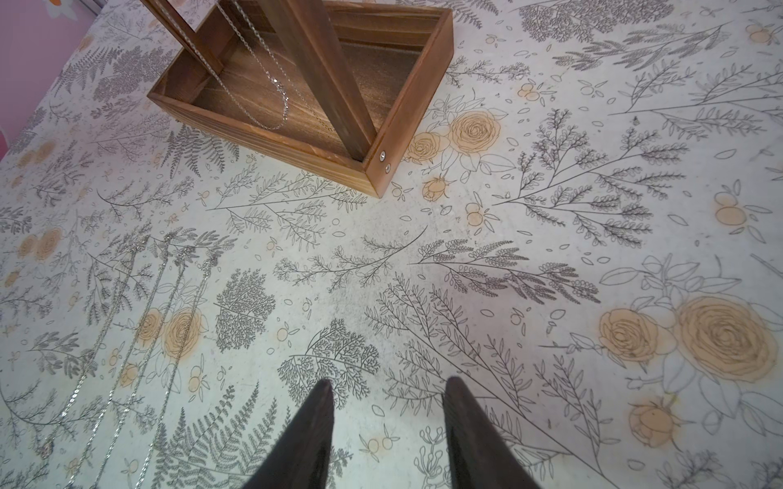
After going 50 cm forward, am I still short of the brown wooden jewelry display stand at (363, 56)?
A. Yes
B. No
B. No
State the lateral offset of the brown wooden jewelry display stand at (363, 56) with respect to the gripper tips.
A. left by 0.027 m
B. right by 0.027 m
A. left by 0.027 m
